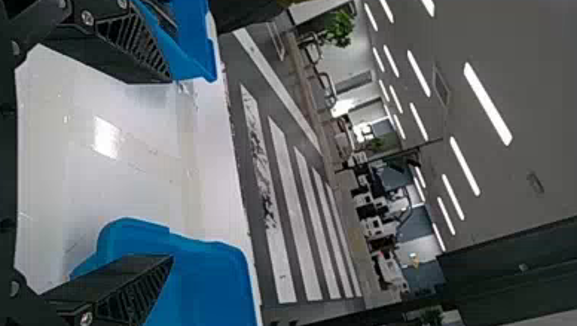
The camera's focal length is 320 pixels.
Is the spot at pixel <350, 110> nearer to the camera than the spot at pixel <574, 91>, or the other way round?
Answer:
the spot at pixel <574, 91>
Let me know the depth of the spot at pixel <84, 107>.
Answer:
about 38 cm
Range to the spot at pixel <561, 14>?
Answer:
about 248 cm
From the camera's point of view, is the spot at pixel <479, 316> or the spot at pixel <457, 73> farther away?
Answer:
the spot at pixel <457, 73>
